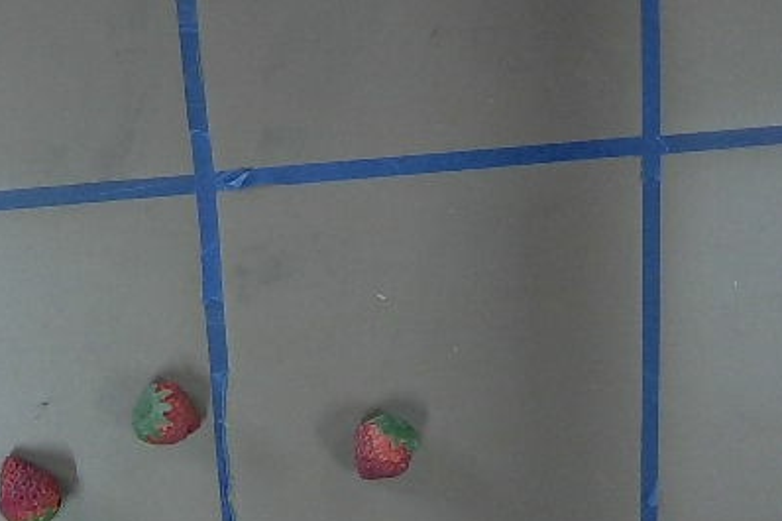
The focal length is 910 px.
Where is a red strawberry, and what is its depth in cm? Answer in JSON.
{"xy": [30, 494], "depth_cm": 45.7}
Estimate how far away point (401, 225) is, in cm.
47.4
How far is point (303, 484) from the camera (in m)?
0.496
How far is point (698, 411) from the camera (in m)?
0.508
